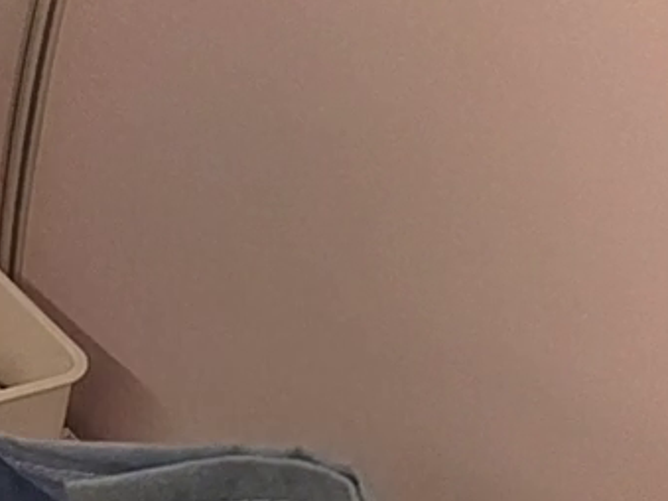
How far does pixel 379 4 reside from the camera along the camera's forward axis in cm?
45.2

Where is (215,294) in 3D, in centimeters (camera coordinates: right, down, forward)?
(-10.1, 3.7, 56.6)

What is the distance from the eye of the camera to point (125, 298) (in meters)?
0.64

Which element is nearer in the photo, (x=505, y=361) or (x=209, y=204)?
(x=505, y=361)

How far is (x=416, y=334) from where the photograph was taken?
0.46m

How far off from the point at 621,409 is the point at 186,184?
395mm

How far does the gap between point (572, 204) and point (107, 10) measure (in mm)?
493

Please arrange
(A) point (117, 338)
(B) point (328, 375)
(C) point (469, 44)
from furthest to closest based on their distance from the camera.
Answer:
(A) point (117, 338) → (B) point (328, 375) → (C) point (469, 44)

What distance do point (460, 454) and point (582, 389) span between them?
0.10 metres

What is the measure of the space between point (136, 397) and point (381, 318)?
0.31m

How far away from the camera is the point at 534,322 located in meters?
0.41

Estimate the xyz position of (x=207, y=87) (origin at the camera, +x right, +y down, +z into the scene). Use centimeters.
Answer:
(-10.7, -13.7, 55.2)

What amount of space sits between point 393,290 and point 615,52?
218 millimetres

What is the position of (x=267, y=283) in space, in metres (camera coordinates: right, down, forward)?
(-0.053, 0.026, 0.531)

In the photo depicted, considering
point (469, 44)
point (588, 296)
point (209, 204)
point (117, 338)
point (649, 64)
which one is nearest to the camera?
point (649, 64)

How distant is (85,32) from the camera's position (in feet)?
2.14

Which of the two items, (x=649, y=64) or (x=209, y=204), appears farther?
(x=209, y=204)

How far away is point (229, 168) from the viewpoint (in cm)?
54.5

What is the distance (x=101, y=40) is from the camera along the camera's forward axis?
2.084 ft

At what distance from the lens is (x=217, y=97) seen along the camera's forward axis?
54.7 centimetres

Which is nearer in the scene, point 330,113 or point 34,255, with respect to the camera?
point 330,113

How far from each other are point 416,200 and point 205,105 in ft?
0.70

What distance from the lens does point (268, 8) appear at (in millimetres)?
508
